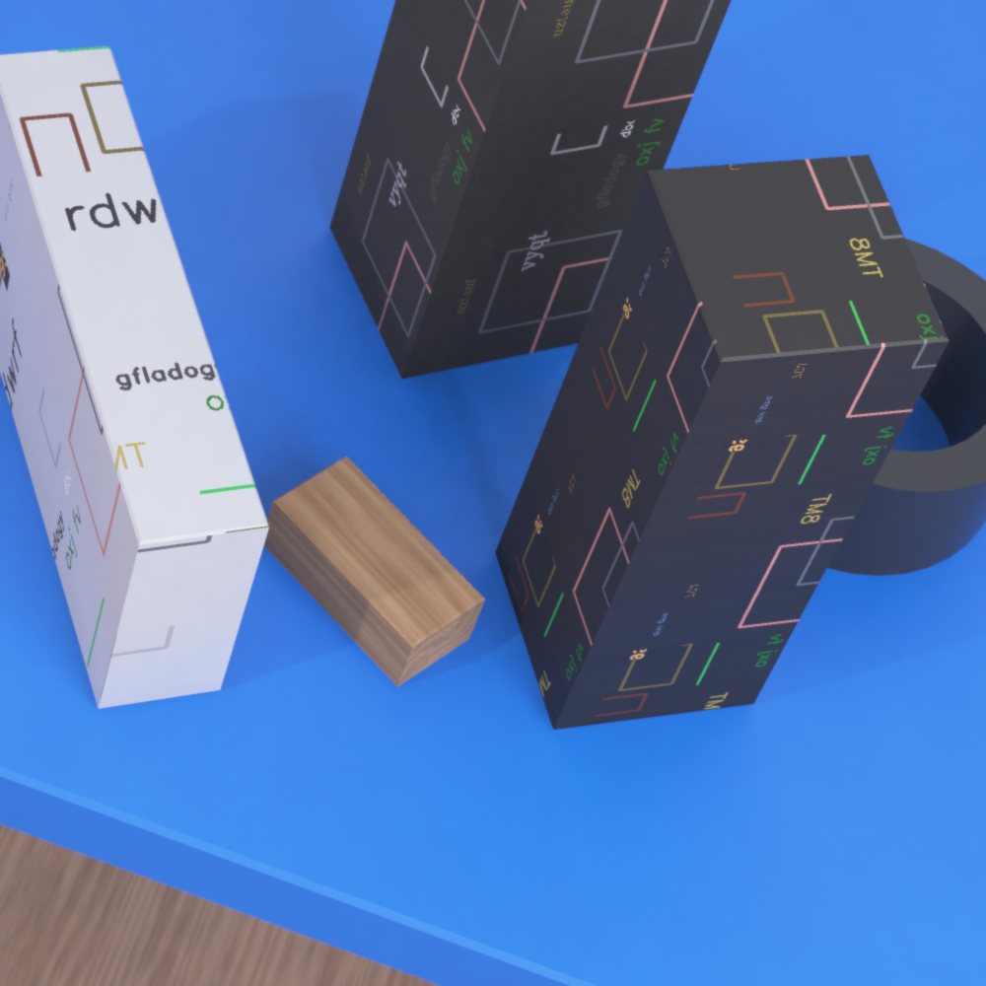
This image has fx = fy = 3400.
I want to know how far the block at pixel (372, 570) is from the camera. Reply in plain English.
The depth is 104.3 cm.

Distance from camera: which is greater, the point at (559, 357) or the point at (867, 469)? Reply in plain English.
Looks like the point at (559, 357).

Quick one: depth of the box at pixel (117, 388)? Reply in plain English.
Around 98.0 cm.

